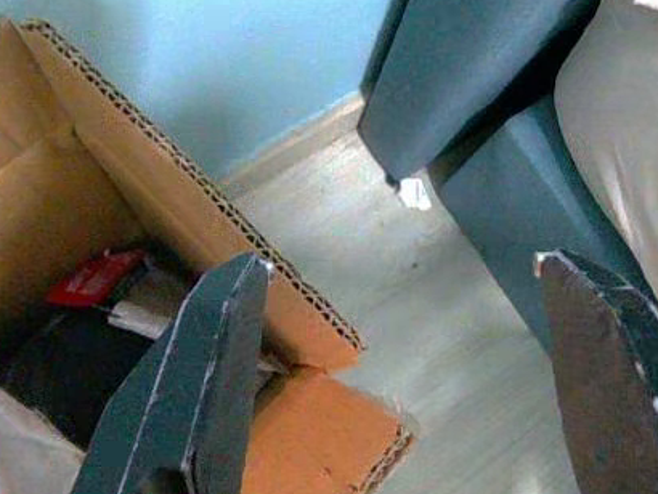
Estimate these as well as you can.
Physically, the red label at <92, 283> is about 8.1 centimeters in length.
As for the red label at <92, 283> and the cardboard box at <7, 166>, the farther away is the red label.
